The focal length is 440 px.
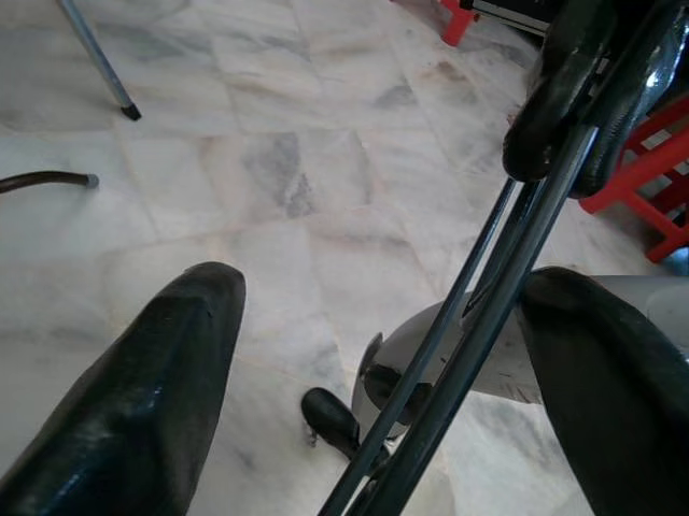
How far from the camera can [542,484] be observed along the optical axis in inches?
35.59

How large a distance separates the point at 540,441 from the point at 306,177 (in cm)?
79.3

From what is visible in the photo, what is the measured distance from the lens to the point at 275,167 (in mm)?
1034

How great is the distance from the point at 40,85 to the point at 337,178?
669 mm

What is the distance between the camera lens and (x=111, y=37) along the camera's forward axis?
3.402ft

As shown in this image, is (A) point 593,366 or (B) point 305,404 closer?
(A) point 593,366

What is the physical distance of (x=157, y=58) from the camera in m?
1.06

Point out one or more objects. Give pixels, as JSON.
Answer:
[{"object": "hanger bars", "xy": [473, 323]}]

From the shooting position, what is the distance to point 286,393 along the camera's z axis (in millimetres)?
806

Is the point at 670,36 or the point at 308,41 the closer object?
the point at 670,36

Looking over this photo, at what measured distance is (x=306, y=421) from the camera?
0.79 meters

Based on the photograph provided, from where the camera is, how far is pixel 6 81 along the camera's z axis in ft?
2.98

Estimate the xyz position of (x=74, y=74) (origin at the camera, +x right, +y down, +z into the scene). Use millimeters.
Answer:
(-605, -403, 962)

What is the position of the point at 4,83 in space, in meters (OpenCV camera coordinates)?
(-0.711, -0.359, 0.903)

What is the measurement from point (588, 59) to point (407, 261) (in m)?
0.95

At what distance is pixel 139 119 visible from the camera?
37.99 inches

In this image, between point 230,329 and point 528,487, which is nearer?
point 230,329

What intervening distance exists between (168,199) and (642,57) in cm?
92.2
